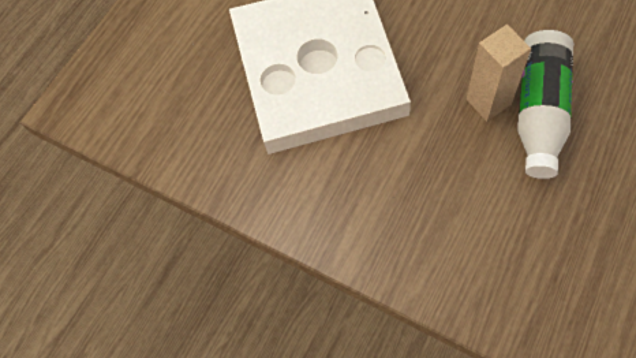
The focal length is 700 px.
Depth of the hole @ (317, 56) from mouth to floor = 2.2 centimeters
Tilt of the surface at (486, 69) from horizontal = 90°
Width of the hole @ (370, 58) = 3.2 centimeters
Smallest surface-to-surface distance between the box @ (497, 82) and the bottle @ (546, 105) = 0.5 centimeters
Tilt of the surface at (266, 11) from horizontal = 0°
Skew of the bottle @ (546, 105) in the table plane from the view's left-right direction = 80°
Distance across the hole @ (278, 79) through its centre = 3.6 centimeters
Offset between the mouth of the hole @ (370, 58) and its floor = 0.6 centimeters
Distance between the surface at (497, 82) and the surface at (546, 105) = 5.9 centimeters
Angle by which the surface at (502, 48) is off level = 0°
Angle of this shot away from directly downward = 22°
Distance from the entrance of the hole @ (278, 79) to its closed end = 1.3 centimeters
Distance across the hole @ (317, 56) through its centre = 4.2 centimeters
